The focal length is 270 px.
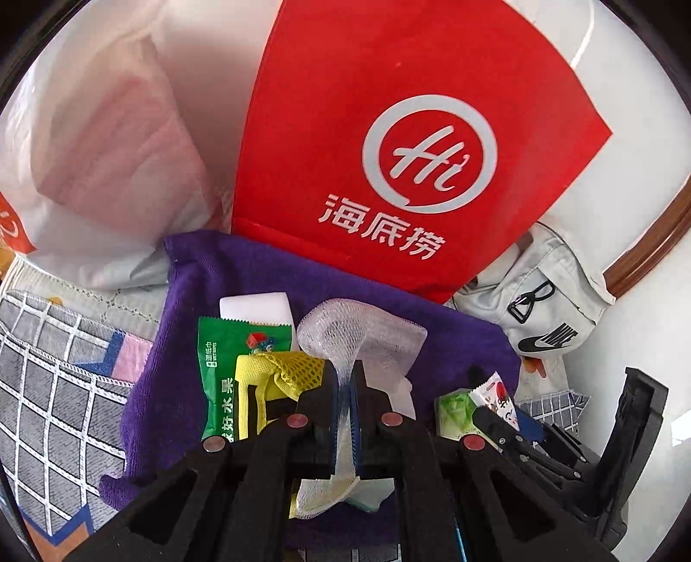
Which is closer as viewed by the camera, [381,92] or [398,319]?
[381,92]

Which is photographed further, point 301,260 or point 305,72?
point 301,260

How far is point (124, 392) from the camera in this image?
0.135 m

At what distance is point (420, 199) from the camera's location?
6.45 inches

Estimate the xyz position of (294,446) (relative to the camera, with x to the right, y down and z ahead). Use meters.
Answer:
(-0.014, 0.043, 0.070)

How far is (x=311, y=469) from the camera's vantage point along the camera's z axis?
2.55 inches

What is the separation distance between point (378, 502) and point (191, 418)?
142mm

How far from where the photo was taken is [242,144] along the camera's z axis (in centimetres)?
13.9

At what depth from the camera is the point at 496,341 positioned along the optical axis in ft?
0.892

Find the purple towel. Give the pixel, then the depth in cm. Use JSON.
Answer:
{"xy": [267, 277], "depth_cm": 20.5}

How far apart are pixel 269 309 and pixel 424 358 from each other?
16.0cm

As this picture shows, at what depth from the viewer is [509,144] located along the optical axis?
0.118m

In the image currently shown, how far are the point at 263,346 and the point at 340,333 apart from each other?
46 millimetres

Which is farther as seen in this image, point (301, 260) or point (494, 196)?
point (301, 260)

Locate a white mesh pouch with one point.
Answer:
(361, 334)

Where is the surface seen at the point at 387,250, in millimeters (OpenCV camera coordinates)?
(37, -39, 206)

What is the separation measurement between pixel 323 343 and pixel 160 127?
160mm

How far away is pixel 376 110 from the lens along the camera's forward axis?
4.55 inches

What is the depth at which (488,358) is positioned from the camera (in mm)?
270
